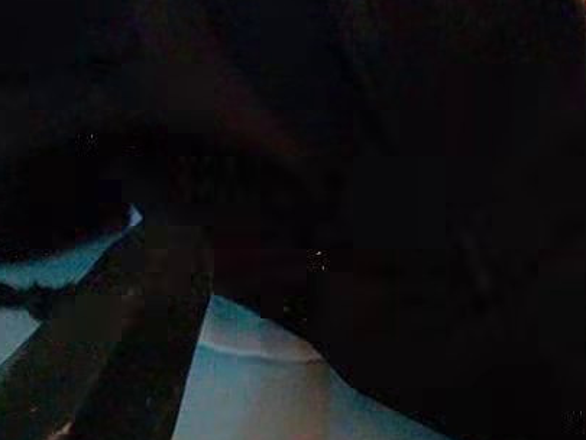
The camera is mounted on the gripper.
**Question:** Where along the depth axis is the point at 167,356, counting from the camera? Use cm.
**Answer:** The depth is 7.7 cm.

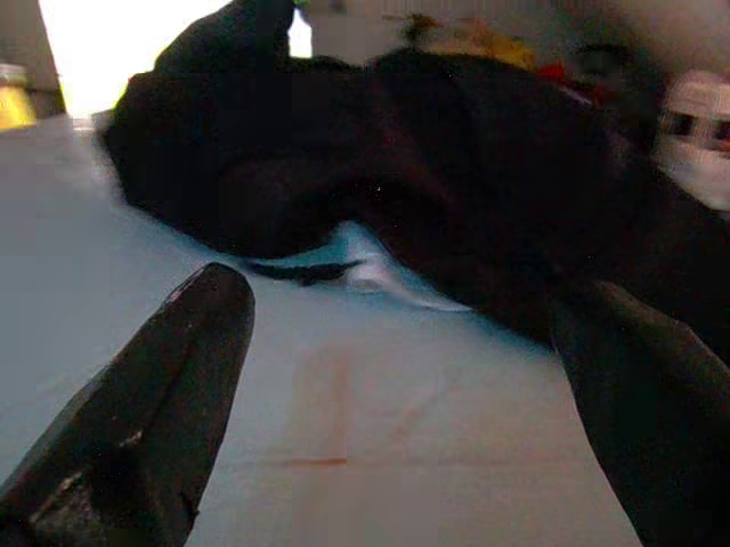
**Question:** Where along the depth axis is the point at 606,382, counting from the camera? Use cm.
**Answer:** The depth is 8.0 cm.

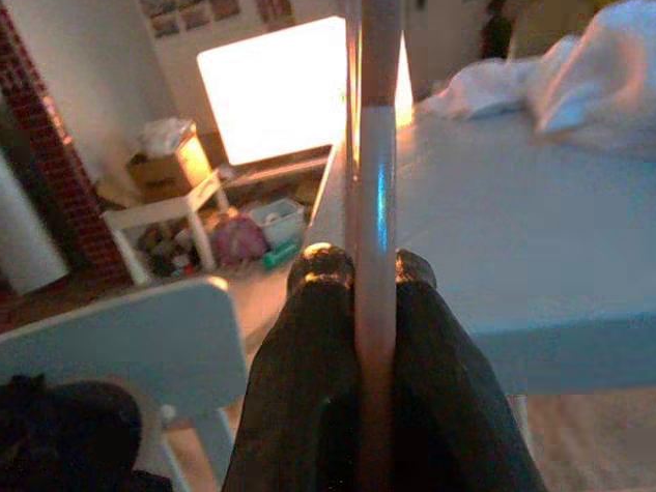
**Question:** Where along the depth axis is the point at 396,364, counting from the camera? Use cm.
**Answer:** The depth is 6.3 cm.

